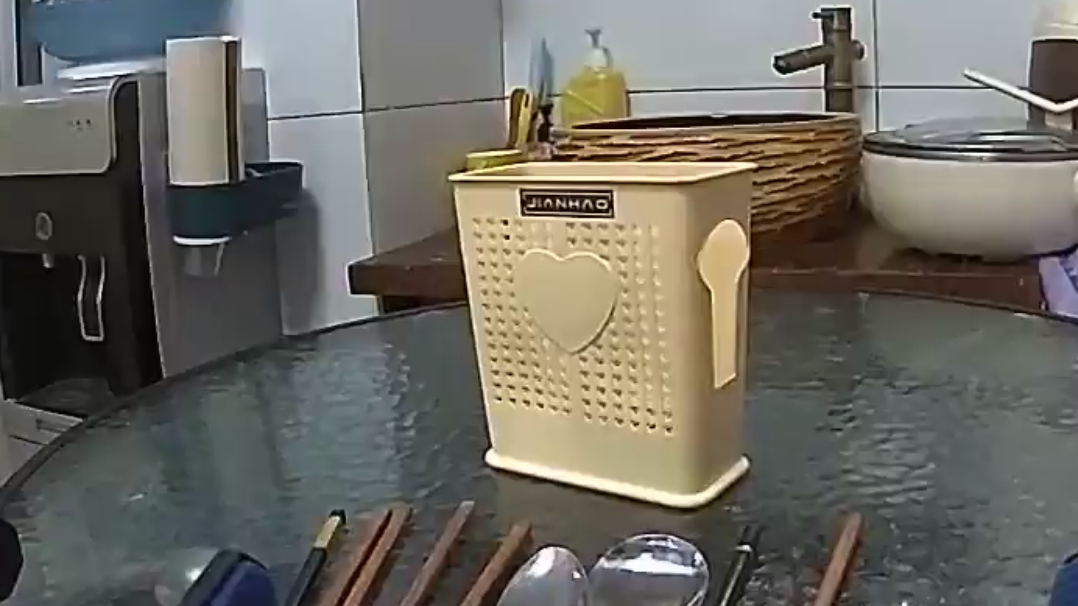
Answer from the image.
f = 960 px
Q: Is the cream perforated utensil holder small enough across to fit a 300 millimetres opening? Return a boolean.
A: true
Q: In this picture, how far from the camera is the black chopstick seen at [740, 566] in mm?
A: 382 millimetres
